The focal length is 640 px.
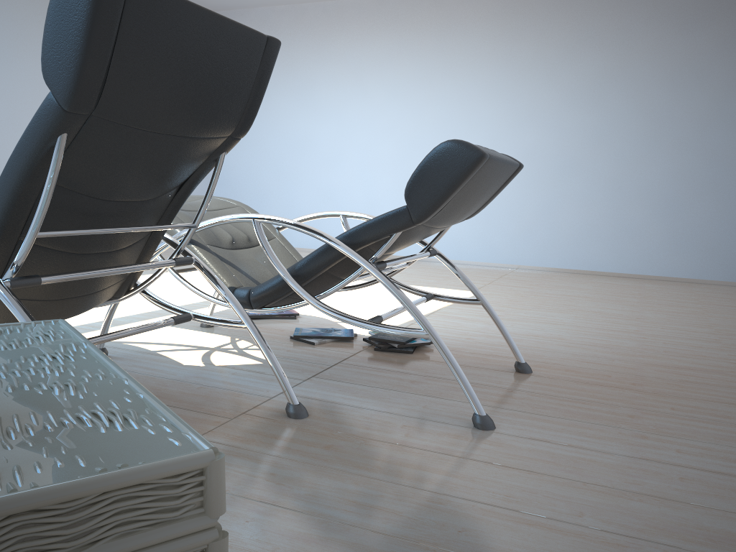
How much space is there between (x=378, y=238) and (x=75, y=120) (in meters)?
1.08

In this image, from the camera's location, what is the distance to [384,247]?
7.45 ft

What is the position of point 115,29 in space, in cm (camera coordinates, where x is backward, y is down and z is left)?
(-146, -56, 58)

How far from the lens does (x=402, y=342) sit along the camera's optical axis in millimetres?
3061

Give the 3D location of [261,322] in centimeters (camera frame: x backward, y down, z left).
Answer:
(-367, 27, 61)

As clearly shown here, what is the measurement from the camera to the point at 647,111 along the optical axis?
6.20 metres

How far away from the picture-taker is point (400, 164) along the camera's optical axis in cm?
726

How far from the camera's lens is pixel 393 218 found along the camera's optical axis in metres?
2.22

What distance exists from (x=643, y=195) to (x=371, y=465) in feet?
17.7

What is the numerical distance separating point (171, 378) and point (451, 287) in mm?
3126

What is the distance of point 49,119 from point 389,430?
1.33 metres

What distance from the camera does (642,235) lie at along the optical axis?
634cm

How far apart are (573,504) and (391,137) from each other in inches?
238

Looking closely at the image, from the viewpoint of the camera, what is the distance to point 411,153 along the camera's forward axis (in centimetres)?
720

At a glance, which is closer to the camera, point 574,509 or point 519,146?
point 574,509

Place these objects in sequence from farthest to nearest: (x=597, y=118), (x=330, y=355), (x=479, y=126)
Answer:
(x=479, y=126) → (x=597, y=118) → (x=330, y=355)

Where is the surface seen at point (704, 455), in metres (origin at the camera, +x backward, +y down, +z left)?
(-1.97, 0.55, -1.04)

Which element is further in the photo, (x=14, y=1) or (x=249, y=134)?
(x=249, y=134)

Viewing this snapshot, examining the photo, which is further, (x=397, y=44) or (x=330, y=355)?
(x=397, y=44)

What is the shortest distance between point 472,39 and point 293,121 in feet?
7.63

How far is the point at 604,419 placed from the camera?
2.26 m

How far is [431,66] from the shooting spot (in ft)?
23.0

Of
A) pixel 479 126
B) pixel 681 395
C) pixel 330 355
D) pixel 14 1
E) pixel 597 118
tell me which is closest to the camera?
pixel 681 395
